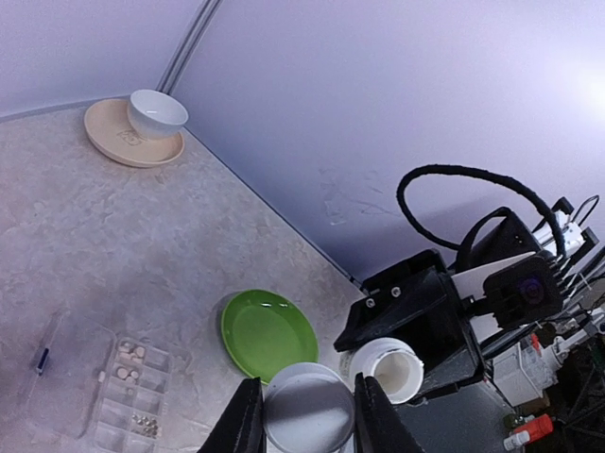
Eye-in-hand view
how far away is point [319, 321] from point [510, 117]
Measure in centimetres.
51.0
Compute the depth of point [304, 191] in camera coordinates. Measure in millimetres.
735
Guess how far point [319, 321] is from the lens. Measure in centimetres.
53.5
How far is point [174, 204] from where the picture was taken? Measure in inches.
20.3
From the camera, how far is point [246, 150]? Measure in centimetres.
75.2
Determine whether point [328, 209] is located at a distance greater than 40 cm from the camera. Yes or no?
Yes
